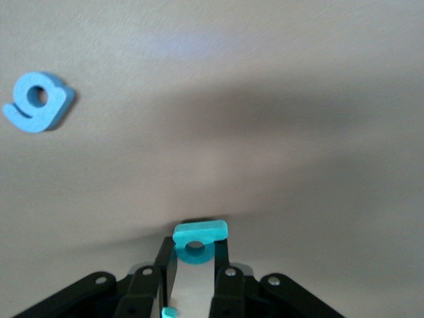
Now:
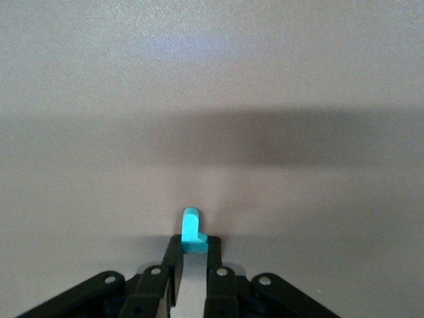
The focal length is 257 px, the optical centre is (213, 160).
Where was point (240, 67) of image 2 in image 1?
[169, 183]
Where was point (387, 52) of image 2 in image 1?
[282, 153]
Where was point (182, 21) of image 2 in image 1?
[115, 157]
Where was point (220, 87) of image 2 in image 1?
[157, 199]
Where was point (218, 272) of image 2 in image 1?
on the gripper
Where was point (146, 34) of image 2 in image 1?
[88, 170]
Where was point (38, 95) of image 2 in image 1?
[10, 228]
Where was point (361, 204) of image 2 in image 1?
[293, 263]
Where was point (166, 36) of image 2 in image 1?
[104, 169]
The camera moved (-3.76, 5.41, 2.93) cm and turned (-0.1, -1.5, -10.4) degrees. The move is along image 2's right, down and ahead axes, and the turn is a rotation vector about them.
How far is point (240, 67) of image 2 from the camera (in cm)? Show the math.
Same point in image 1: (169, 183)
Lens distortion: small
With the camera's turn undone = (169, 183) rotated by (0.1, 1.5, 10.4) degrees = (172, 175)
Shift in y = 175 − 67 = 108 px
Pixels from centre = 175 − 160 = 15 px
Depth = (focal length × move down − pixels from centre × move ahead) ÷ shift = (257 × 5.41 − 15 × 2.93) ÷ 108 = (1390.37 − 43.95) ÷ 108 = 1346.42 ÷ 108 = 12.5 cm
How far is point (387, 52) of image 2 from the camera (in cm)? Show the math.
Same point in image 1: (282, 153)
Lens distortion: small
With the camera's turn undone = (282, 153) rotated by (0.1, 1.5, 10.4) degrees = (289, 166)
Shift in y = 166 − 52 = 114 px
Pixels from centre = 166 − 160 = 6 px
Depth = (focal length × move down − pixels from centre × move ahead) ÷ shift = (257 × 5.41 − 6 × 2.93) ÷ 114 = (1390.37 − 17.58) ÷ 114 = 1372.79 ÷ 114 = 12.0 cm
